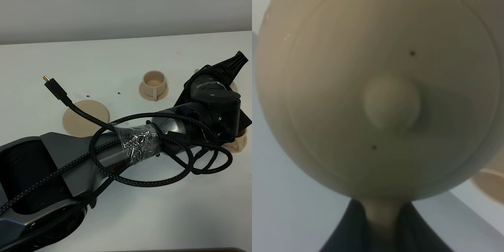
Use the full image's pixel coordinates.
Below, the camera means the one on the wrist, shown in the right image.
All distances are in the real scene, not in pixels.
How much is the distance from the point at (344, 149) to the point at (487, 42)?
51 millimetres

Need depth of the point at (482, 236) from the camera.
481 millimetres

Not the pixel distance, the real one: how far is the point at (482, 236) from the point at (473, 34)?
456 millimetres

